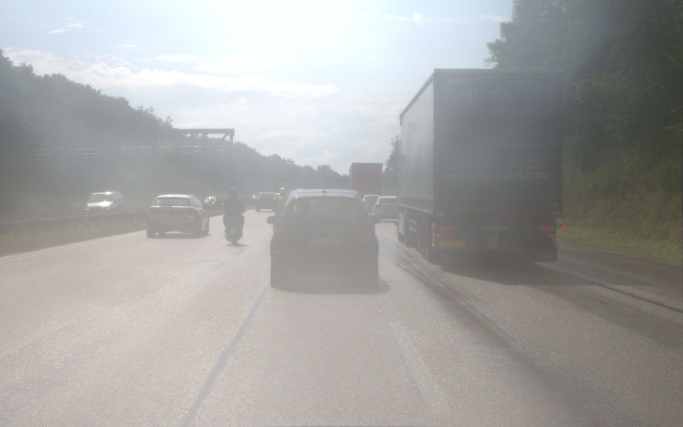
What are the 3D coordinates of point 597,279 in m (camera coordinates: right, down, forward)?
(4.67, 1.27, 22.06)

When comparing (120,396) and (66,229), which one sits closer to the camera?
(120,396)

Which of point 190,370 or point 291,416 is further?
point 190,370

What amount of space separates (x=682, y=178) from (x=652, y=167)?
8198 mm

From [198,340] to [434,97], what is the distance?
11.8 m

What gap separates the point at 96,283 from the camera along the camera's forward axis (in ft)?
66.6

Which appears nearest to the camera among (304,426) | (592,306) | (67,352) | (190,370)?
(304,426)

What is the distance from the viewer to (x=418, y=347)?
39.9 ft

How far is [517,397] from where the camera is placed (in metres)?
9.25

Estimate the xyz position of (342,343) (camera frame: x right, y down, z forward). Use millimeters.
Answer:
(37, 1350, 12383)

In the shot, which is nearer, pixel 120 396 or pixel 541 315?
pixel 120 396

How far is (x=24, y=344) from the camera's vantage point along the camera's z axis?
12.2m

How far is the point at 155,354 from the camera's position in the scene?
11504 millimetres

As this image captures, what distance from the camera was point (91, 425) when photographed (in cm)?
813

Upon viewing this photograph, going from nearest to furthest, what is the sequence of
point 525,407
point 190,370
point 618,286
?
point 525,407 < point 190,370 < point 618,286

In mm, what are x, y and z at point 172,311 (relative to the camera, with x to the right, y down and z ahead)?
(-2115, 1289, 15462)

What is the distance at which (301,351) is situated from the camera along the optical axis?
11.8 meters

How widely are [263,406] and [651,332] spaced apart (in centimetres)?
641

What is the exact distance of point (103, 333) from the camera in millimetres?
13096

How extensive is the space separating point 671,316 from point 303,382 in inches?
276

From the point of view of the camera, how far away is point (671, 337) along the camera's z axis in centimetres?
1312

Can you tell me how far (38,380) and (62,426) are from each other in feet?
6.20

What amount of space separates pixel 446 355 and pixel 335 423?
3.40 meters
